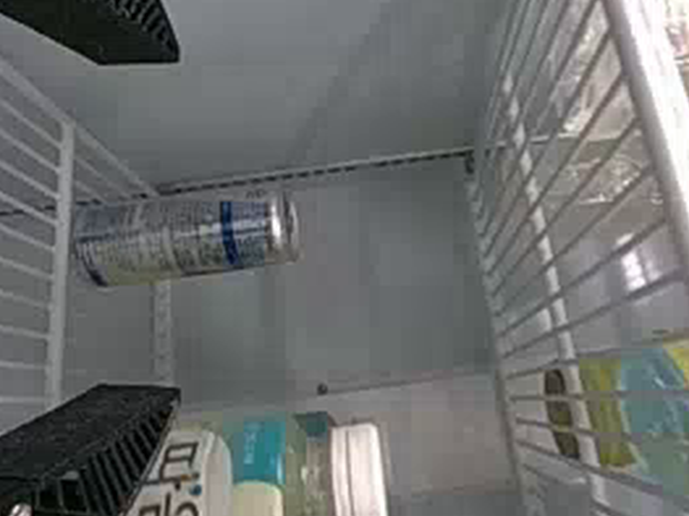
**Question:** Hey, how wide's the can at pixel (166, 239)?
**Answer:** approx. 4.9 cm

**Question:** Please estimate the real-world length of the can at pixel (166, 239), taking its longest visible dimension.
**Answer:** approx. 13.4 cm

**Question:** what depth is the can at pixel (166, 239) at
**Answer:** approx. 34.0 cm

